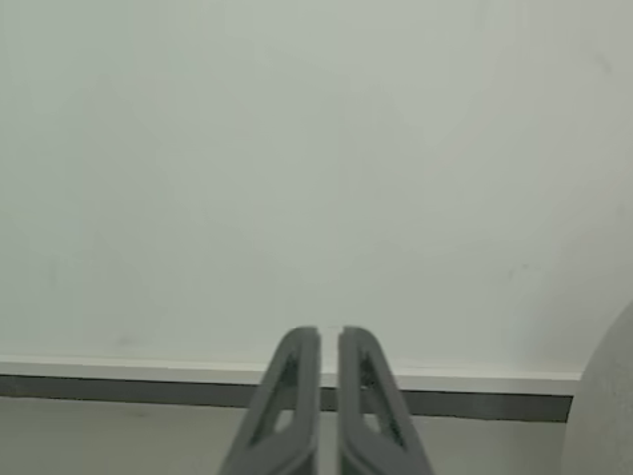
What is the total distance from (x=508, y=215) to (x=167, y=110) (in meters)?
0.372

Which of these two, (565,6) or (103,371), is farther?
(103,371)

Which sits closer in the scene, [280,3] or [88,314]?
[280,3]

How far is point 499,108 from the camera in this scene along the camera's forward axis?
0.640 metres

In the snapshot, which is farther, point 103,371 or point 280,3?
point 103,371

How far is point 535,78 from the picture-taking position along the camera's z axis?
0.622 meters

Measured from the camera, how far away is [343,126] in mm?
678

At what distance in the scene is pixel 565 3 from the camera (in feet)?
1.943

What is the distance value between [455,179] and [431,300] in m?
0.146

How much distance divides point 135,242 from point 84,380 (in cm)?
23.6

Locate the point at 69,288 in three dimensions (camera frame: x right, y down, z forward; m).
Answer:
(-0.310, 0.065, 0.831)

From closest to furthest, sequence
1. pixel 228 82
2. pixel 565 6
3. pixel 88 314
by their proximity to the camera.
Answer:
pixel 565 6 < pixel 228 82 < pixel 88 314

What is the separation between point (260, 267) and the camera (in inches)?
30.12

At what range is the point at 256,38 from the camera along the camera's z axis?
65.9cm

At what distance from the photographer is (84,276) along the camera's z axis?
0.820 m

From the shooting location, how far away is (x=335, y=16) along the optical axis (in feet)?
2.087

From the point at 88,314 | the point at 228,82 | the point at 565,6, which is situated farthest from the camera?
the point at 88,314

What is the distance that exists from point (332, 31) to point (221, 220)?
0.786 ft

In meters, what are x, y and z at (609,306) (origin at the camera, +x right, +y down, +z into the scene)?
(0.318, 0.074, 0.699)

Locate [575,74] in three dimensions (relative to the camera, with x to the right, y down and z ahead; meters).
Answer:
(0.238, -0.150, 0.614)

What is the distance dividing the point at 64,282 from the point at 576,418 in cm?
62.5

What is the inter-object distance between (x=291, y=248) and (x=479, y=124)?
9.63 inches

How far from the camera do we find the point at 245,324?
2.638ft
